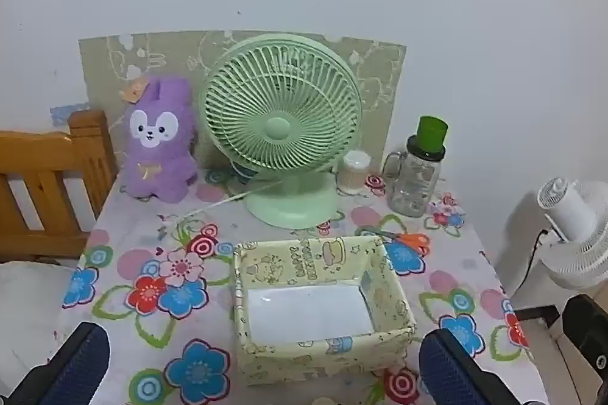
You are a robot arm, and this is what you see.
Would shifting the purple plush to the right, in the camera's view, reduce its clearance from the green fan?
Options: yes | no
yes

Relative to the purple plush, is the camera's pointing error a leftward one?
Options: yes | no
no

